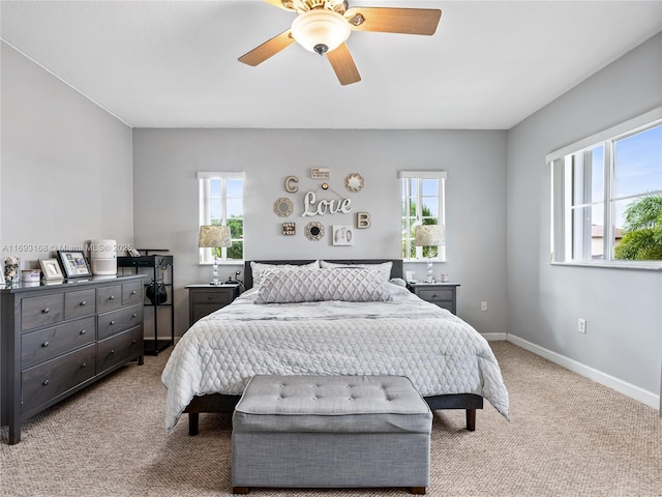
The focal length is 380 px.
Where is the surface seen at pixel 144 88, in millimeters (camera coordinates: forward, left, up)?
(3369, 1671, 1430)

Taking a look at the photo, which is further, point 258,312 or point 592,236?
point 592,236

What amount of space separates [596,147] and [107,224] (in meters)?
4.71

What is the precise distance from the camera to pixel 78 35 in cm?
255

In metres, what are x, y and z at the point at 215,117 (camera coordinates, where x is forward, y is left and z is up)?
(4.11, 1.26, 1.43)

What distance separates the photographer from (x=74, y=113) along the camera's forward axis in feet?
11.2

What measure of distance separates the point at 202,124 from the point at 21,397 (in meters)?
3.16

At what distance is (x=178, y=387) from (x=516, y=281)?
385 centimetres

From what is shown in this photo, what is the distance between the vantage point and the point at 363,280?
11.0 feet

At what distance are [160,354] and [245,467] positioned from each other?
9.16 feet

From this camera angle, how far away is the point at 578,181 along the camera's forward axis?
11.6 feet

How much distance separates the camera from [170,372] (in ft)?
7.13

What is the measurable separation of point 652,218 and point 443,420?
2.13m

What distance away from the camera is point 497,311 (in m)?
4.61

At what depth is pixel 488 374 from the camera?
84.7 inches

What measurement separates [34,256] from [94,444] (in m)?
1.61

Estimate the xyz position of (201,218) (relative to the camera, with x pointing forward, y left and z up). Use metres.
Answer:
(4.50, 1.55, 0.35)

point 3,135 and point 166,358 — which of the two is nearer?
point 3,135

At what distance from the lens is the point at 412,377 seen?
2.16m

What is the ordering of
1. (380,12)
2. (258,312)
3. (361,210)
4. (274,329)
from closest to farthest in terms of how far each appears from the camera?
(380,12)
(274,329)
(258,312)
(361,210)

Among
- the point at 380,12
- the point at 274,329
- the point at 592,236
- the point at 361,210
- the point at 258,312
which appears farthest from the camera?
the point at 361,210

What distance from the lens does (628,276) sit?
9.28ft

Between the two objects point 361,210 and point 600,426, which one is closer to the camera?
point 600,426
